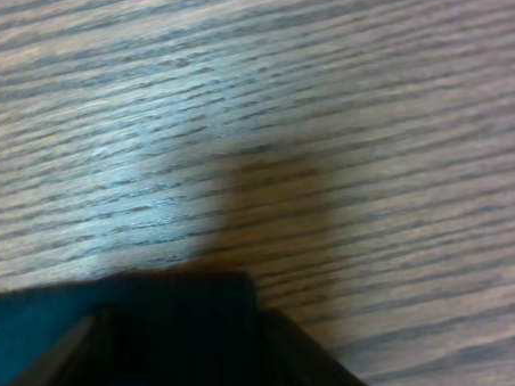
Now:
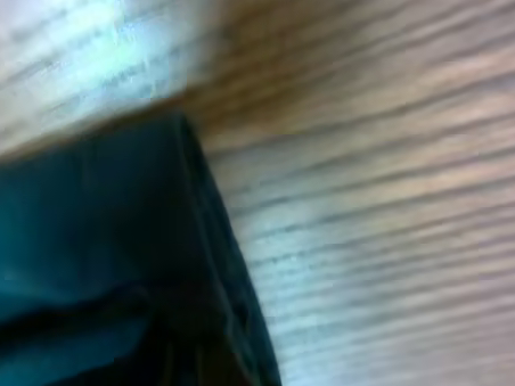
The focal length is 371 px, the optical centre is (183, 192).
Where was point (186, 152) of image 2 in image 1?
moved
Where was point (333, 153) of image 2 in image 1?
out of view
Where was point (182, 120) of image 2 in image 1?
moved
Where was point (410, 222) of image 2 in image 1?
out of view
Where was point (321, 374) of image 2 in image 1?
out of view
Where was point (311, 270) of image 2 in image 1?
out of view
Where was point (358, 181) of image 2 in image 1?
out of view
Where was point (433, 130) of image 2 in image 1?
out of view
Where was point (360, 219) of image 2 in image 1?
out of view
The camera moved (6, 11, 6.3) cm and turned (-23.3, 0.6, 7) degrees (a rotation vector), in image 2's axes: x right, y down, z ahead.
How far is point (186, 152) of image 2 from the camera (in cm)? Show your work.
In image 1: it moved, so can't triangulate
Depth ≈ 9.2 cm
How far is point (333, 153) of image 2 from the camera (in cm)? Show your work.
In image 1: out of view, so can't triangulate
Depth ≈ 9.1 cm
